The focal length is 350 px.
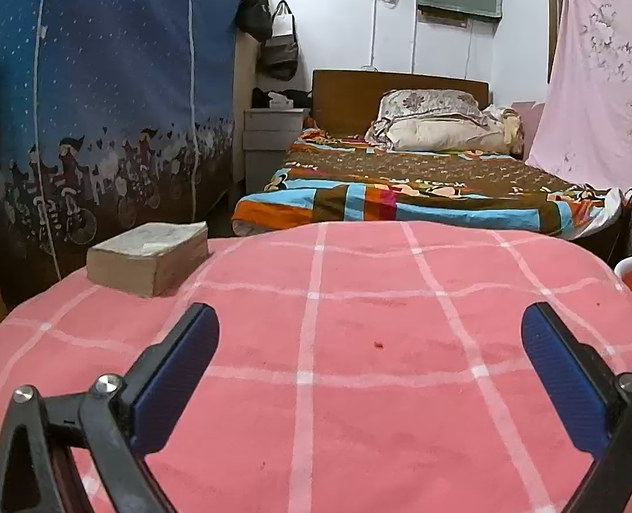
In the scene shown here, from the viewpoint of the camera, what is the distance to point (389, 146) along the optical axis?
6.816ft

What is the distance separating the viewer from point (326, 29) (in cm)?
234.9

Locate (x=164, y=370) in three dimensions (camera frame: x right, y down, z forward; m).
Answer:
(-0.039, 0.030, 0.081)

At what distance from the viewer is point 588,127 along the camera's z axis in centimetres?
125.9

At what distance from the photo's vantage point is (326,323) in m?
0.253

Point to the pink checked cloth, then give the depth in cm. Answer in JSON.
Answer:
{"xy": [315, 359], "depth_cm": 21.6}

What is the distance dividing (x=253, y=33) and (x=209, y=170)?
101.7cm

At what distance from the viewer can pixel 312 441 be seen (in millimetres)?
162

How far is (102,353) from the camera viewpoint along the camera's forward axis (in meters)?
0.206

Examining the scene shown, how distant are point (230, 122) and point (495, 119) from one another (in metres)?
1.751

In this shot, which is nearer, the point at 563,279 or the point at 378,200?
the point at 563,279

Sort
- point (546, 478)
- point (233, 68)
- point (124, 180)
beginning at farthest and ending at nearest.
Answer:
point (233, 68), point (124, 180), point (546, 478)

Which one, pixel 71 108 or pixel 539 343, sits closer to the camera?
pixel 539 343

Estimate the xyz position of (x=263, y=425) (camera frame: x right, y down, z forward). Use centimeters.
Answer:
(-3.0, 8.9, 17.0)

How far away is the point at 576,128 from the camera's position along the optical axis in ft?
4.439

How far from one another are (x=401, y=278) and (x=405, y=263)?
34 mm

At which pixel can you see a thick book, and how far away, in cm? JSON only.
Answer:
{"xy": [148, 255], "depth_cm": 29.3}

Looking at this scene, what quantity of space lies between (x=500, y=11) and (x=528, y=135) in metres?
1.198

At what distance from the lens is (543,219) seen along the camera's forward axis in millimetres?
786
